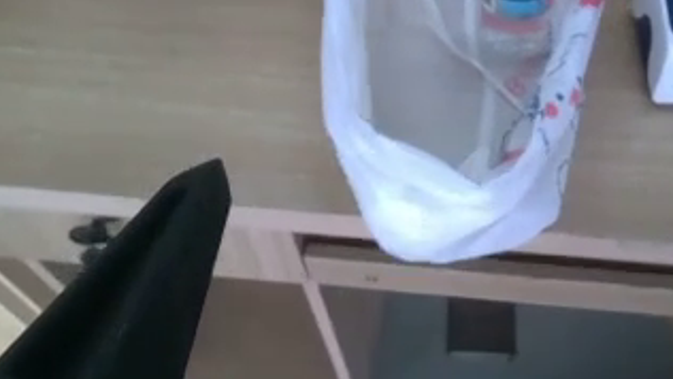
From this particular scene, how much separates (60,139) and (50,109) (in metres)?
0.03

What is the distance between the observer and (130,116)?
55.6 cm

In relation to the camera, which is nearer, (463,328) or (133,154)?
(133,154)

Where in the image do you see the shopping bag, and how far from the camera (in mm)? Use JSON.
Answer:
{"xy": [452, 47], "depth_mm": 557}

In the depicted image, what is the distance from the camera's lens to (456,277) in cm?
56.6

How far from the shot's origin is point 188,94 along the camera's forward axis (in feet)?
1.85

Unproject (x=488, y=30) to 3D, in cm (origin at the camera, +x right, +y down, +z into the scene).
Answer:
(12.4, -12.8, 56.9)

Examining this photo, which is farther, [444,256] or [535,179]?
[444,256]

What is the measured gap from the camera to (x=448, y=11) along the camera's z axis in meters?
0.58

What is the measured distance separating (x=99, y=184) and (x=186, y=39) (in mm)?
148

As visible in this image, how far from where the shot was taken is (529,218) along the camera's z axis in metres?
0.44

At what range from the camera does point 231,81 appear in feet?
1.86

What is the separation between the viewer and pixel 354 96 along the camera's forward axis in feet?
1.38

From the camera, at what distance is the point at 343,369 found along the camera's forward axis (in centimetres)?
85.4

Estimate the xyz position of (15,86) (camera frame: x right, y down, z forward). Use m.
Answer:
(-0.244, -0.079, 0.585)

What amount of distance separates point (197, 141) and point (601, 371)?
84.1cm

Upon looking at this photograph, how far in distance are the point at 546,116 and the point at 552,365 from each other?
0.81 metres

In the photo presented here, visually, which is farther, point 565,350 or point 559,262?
point 565,350
